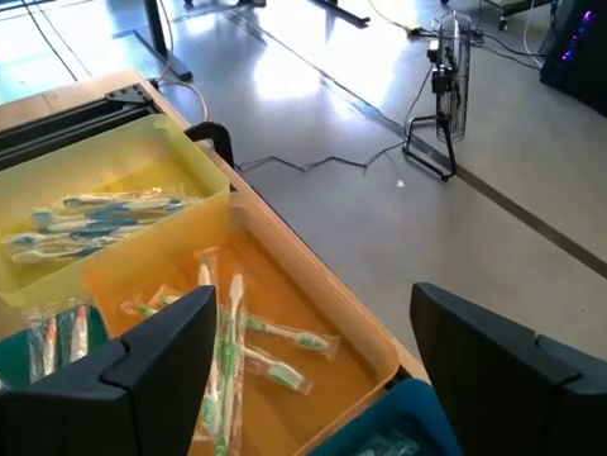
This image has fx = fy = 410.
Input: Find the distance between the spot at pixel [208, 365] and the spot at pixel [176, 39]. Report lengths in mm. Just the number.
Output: 3026
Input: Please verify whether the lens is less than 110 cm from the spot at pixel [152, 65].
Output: No.
